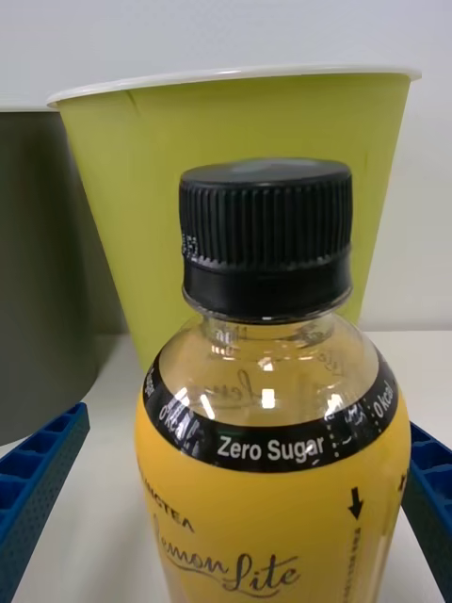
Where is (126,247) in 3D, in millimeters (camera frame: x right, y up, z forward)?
(-52, 29, 195)

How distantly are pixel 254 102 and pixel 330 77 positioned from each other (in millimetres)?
30

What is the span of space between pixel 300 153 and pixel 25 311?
0.209m

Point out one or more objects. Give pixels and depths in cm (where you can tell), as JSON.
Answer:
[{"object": "light green bin", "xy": [235, 142], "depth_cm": 14.4}, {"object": "yellow-orange plastic bottle", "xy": [268, 509]}, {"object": "gray bin", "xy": [38, 274], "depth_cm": 25.3}]

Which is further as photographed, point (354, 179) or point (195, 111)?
point (354, 179)

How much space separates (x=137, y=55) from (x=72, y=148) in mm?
149

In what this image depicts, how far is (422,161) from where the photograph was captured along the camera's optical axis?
12.32 inches

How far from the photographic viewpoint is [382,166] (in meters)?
0.186

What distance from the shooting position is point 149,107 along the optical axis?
141mm

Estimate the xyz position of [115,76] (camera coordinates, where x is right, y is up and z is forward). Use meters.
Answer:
(-0.089, 0.183, 0.297)

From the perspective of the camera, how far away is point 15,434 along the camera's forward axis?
0.285 metres

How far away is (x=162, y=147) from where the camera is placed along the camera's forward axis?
0.150 metres

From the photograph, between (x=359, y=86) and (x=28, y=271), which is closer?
(x=359, y=86)

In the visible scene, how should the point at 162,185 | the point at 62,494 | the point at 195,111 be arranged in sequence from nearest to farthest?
the point at 195,111, the point at 162,185, the point at 62,494

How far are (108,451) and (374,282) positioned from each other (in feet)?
0.945

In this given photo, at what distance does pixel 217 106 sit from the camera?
0.136 meters

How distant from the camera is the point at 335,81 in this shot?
13.8 cm

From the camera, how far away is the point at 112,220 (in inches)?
7.56
